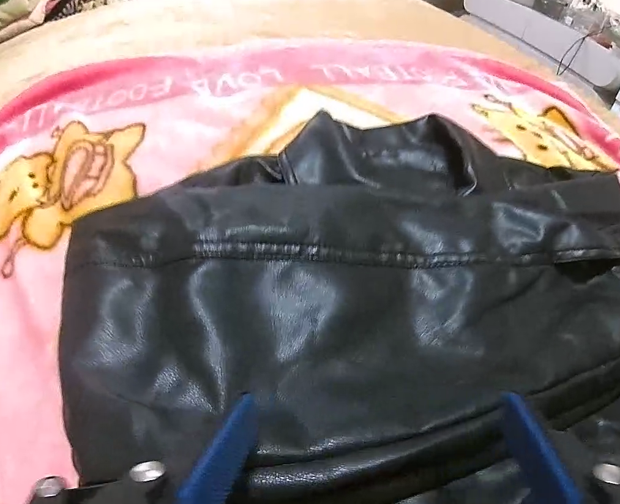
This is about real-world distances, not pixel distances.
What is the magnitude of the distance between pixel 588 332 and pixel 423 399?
11.6cm

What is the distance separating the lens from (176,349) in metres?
0.148

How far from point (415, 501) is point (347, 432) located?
0.175 ft

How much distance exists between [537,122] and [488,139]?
0.151 metres

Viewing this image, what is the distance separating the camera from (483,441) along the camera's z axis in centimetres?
13.6

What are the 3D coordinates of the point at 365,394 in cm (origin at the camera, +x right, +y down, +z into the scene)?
(2.1, 5.6, 14.1)

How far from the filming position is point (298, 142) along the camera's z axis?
290mm

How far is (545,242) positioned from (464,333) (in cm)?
10.2

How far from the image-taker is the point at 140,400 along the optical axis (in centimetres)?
13.1

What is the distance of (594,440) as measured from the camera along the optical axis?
0.485 feet

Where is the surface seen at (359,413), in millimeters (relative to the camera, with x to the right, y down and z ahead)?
(18, 62, 135)

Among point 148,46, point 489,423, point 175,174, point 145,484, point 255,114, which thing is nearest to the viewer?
point 145,484

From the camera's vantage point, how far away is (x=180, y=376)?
0.460ft

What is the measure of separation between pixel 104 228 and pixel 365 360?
6.68 inches

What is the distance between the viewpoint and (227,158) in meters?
0.321

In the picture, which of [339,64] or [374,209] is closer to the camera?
[374,209]

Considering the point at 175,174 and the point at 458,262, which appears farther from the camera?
the point at 175,174

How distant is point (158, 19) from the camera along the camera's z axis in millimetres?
809

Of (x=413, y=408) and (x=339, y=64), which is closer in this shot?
(x=413, y=408)

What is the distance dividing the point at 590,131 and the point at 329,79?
0.395m

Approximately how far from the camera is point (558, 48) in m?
1.276

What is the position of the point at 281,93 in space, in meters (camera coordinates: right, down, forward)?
(-0.038, -0.186, 0.417)

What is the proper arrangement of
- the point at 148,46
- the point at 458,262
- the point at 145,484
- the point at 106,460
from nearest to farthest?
the point at 145,484, the point at 106,460, the point at 458,262, the point at 148,46
